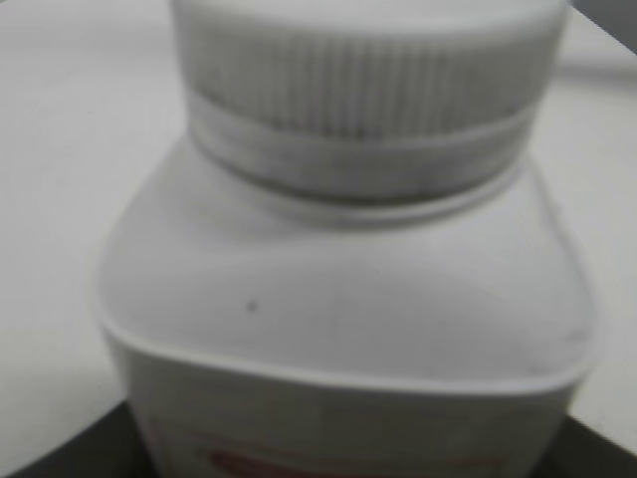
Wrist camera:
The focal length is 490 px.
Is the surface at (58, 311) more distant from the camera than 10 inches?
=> No.
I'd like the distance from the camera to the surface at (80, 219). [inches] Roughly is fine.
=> 8 inches.
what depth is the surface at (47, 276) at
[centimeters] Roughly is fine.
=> 17 centimeters.
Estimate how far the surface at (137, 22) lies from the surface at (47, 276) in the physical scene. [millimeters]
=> 300 millimeters.
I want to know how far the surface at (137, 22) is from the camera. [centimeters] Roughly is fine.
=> 41 centimeters.
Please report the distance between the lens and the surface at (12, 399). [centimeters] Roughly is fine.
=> 14 centimeters.
